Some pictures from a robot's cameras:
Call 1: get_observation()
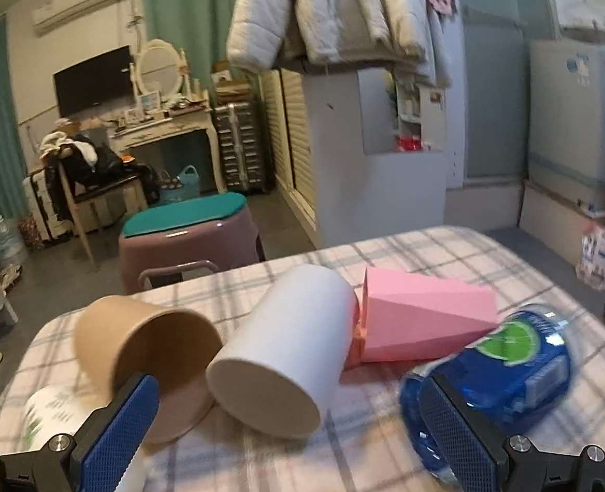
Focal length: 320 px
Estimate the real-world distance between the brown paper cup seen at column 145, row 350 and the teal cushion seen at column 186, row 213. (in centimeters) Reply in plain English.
Roughly 52.6 centimeters in a straight line.

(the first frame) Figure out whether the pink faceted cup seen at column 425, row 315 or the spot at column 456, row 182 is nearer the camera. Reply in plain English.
Going with the pink faceted cup seen at column 425, row 315.

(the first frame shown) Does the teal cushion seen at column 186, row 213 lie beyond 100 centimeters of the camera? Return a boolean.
false

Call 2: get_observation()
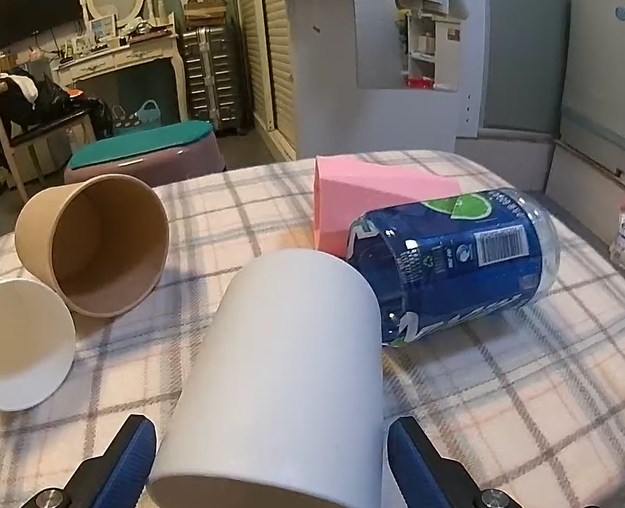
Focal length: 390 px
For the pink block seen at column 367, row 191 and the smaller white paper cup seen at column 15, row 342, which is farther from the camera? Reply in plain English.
The pink block, by depth.

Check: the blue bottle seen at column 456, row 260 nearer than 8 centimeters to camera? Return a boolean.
false

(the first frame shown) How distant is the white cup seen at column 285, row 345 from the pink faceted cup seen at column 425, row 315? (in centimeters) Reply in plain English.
Around 9.0 centimeters, point to point.

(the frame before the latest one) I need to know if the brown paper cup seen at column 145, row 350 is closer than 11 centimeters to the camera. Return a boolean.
false

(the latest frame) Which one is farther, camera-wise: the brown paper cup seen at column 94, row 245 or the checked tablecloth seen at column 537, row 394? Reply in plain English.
The brown paper cup.

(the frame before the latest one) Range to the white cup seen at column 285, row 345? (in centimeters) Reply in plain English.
Roughly 15.2 centimeters from the viewpoint.

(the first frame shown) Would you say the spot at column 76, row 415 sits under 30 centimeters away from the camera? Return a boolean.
true

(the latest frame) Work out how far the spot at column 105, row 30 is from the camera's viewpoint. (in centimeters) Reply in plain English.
Close to 190.8 centimeters.

